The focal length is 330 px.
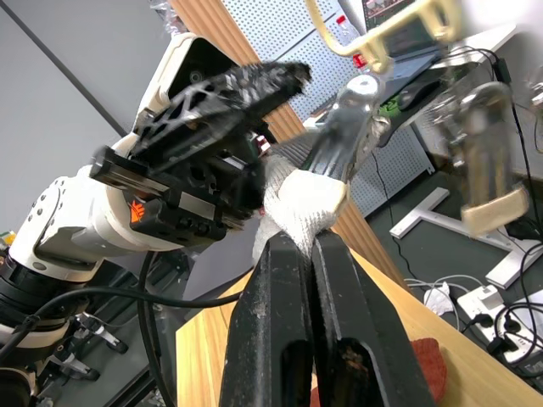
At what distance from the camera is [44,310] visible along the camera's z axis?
0.23m

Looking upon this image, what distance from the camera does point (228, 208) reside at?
16.1cm

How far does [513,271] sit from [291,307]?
1146 millimetres

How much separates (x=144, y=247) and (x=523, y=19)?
3.550 ft

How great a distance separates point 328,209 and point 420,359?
0.27 m

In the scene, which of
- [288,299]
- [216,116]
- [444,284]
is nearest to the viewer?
[288,299]

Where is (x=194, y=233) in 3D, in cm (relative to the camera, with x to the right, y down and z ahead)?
(-3.4, 1.5, 14.6)

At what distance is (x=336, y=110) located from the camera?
4.55 inches

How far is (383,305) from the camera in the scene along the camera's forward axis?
66 millimetres

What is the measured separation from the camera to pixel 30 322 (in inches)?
8.66

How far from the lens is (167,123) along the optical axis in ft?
0.42

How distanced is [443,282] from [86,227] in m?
1.12

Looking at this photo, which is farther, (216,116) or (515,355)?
(515,355)

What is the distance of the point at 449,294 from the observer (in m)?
1.02

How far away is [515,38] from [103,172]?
1.11m

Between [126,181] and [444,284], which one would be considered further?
[444,284]

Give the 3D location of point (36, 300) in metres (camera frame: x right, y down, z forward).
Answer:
(-0.161, 0.070, 0.225)

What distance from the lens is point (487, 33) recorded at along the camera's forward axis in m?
0.90

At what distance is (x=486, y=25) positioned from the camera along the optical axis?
0.91 meters

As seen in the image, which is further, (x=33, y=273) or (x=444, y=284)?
(x=444, y=284)

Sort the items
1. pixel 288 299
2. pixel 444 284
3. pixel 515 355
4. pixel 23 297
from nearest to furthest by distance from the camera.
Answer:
pixel 288 299, pixel 23 297, pixel 515 355, pixel 444 284

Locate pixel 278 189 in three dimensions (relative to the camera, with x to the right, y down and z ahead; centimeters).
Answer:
(0.2, -0.3, 10.4)

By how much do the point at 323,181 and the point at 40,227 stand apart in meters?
0.21
